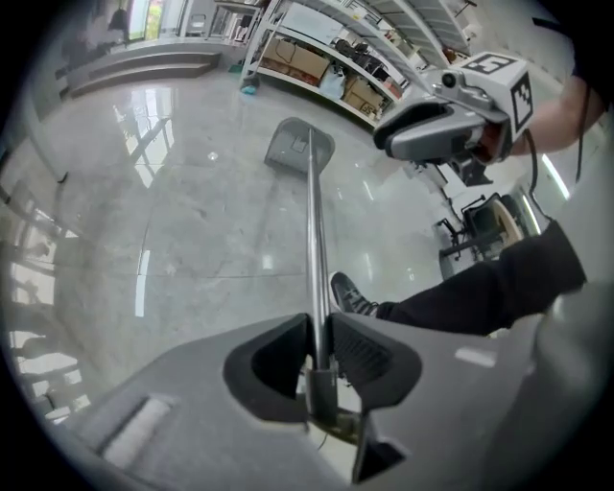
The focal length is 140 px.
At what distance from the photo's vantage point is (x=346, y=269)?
568mm

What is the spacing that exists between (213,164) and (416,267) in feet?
4.104

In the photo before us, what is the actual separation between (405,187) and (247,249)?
5.526ft

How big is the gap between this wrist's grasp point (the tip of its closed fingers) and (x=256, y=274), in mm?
344

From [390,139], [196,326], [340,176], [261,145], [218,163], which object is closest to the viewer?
[390,139]

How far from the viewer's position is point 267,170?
57.0 centimetres

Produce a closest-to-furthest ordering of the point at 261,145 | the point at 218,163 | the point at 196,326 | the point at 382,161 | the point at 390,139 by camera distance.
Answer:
the point at 390,139 < the point at 196,326 < the point at 218,163 < the point at 261,145 < the point at 382,161

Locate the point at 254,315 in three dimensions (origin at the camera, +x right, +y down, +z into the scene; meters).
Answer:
(-0.161, 0.193, 0.360)

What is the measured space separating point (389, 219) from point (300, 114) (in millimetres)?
1100

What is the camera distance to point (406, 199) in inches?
48.61

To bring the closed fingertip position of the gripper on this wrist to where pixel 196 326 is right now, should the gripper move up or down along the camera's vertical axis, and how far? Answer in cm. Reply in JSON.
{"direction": "down", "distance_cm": 15.1}

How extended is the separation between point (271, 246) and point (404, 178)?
183.3 cm

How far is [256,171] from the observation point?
1.780ft

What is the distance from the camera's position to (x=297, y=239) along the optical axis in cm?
51.5

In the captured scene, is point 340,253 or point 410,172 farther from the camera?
point 410,172

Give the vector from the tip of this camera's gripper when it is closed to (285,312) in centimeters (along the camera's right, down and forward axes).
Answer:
(-9.0, 14.5, 29.2)

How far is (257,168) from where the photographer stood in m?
0.550

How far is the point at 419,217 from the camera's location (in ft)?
4.120

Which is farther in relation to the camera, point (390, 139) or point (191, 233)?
point (191, 233)

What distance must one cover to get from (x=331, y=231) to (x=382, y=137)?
485mm

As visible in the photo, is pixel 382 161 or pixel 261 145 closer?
pixel 261 145

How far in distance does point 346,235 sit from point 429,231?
1.216 metres

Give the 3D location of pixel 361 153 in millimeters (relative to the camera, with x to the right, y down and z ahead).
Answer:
(428, -817, 1140)

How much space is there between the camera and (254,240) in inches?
17.33

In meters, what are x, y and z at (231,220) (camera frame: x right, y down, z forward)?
(-0.261, -0.080, 0.425)

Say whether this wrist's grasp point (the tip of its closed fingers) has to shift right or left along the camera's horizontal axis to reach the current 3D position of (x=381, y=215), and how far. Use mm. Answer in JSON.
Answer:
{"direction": "right", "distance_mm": 423}

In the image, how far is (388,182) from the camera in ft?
3.799
